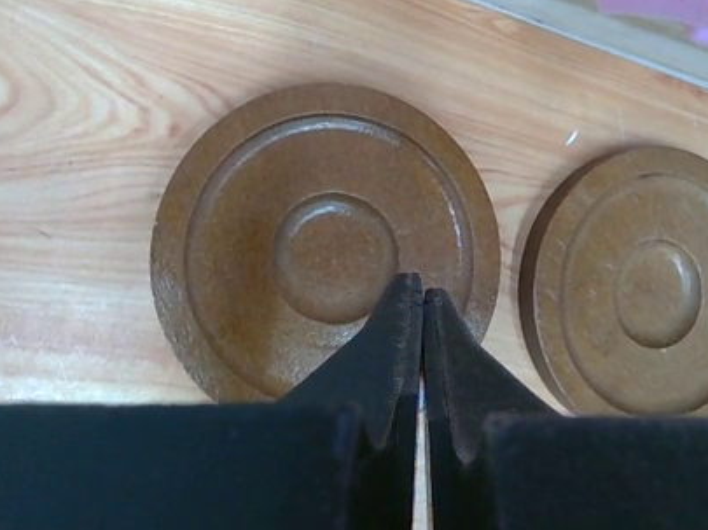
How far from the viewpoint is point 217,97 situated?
21.4 cm

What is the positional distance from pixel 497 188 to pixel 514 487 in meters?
0.212

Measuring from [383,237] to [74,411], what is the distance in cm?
18.6

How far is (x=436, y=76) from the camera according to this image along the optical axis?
0.231 meters

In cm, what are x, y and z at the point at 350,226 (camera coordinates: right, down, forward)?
(-0.1, -1.2, 21.8)

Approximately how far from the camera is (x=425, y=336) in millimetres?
110

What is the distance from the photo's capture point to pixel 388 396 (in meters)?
0.085

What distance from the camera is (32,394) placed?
0.204m

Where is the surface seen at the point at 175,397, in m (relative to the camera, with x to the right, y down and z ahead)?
(-0.053, 0.039, 0.213)

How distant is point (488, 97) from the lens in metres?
0.235

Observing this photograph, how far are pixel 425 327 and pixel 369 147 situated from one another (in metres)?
0.113

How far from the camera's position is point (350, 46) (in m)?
0.223

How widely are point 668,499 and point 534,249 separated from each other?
0.688 feet

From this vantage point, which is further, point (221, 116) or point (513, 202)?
point (513, 202)

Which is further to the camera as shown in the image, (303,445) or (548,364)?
(548,364)

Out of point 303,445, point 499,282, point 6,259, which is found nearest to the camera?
point 303,445

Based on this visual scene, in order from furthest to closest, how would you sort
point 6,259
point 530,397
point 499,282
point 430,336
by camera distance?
point 499,282 > point 6,259 > point 430,336 > point 530,397

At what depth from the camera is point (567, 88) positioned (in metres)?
0.243

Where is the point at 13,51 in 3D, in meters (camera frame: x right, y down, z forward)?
(-0.097, -0.061, 0.200)

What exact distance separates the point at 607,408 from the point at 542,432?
22.4cm

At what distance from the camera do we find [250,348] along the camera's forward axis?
0.208 meters

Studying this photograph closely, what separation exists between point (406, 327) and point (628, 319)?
0.161 metres

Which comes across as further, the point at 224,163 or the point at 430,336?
the point at 224,163
